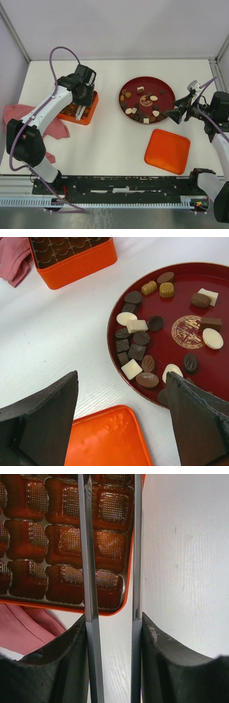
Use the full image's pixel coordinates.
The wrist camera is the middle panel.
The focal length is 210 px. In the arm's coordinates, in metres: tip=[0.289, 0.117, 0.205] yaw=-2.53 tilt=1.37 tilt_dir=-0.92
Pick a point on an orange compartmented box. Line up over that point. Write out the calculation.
Orange compartmented box: at (75, 263)
Spot straight below the gripper: (143, 420)
Offset right in the picture ≈ -0.133 m
Offset up in the picture ≈ 0.327 m
Picture right, in the arm's axes = (cos(yaw), sin(yaw)) = (cos(-2.53), sin(-2.53)) = (-0.819, -0.574)
Picture up, in the arm's axes = (-sin(yaw), cos(yaw)) = (0.574, -0.819)
Move = offset right × picture right + offset up × picture up = -0.133 × (-0.819, -0.574) + 0.327 × (0.574, -0.819) = (0.297, -0.191) m
Target = tip + move = (0.289, 0.117) + (0.297, -0.191) = (0.586, -0.074) m
Distance to move = √(0.297² + (-0.191)²) = 0.353 m
Lined up before moving (within 0.02 m)? 0.353 ≥ 0.02, so no
